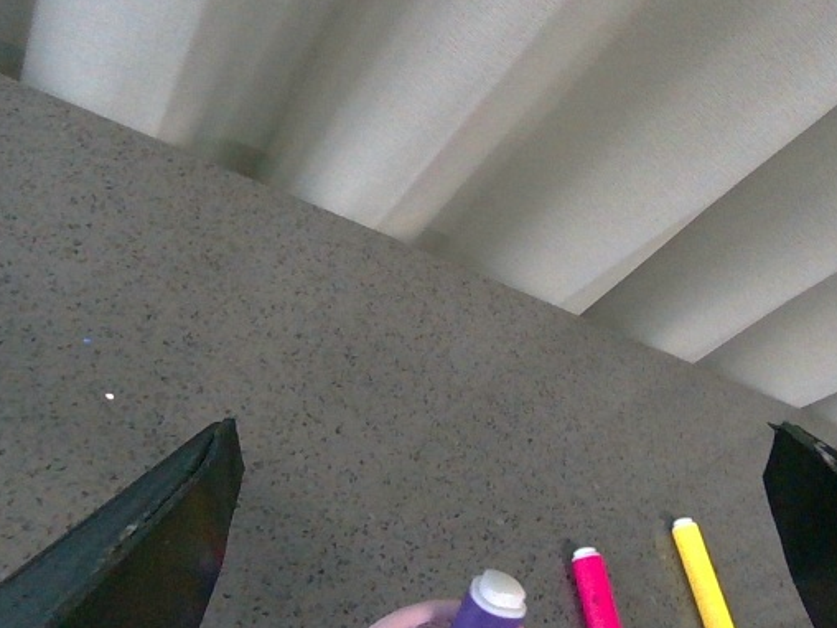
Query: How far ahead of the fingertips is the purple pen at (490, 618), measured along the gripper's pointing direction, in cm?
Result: 1.0 cm.
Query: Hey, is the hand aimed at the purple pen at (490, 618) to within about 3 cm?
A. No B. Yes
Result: A
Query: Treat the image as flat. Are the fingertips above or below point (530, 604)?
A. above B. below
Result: A
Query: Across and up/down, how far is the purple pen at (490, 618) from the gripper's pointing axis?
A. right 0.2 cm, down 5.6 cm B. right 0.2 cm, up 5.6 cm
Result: A
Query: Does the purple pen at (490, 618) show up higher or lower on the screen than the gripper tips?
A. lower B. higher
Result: A
